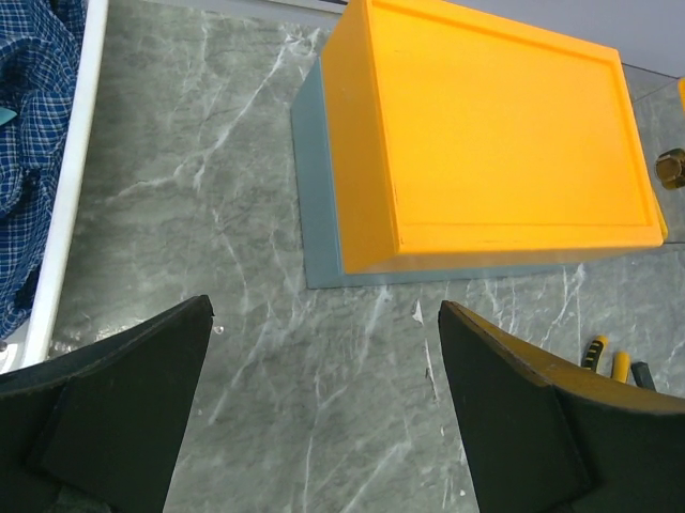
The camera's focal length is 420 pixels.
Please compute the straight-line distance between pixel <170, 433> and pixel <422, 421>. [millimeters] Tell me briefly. Estimated: 291 millimetres.
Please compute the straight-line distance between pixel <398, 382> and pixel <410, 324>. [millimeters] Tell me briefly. Estimated: 52 millimetres.
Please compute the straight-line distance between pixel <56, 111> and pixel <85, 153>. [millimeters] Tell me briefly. Estimated: 43 millimetres.
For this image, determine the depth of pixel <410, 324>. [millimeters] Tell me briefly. Its depth is about 379 millimetres.
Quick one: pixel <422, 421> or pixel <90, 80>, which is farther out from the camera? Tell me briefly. Pixel <422, 421> is more distant.
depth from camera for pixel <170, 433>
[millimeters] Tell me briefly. Estimated at 116 millimetres.
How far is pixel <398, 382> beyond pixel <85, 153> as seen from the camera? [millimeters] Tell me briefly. Roughly 143 millimetres farther from the camera.
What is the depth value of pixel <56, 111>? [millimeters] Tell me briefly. 237 millimetres from the camera.
